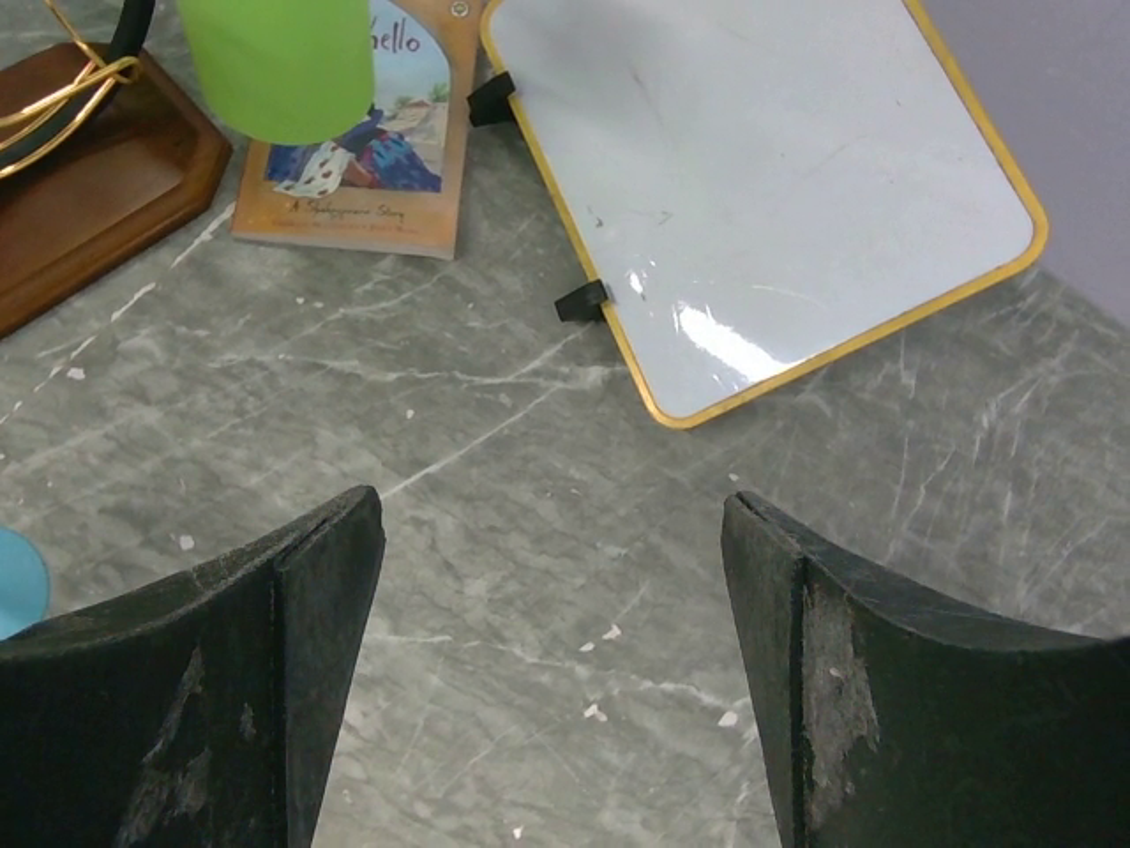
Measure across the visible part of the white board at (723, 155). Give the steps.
Real size ≈ 21.3 cm
Edges: (566, 226), (950, 55)
Size in the image = √((950 - 566)² + (226 - 55)²) = 420 px
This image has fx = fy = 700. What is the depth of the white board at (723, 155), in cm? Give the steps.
Depth = focal length · real size / size in the image = 700 · 21.3 / 420 = 35.5 cm
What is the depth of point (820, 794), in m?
0.094
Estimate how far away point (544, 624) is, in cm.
37.1
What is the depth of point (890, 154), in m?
0.344
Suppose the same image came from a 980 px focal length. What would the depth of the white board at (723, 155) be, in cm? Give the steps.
Depth = focal length · real size / size in the image = 980 · 21.3 / 420 = 49.7 cm
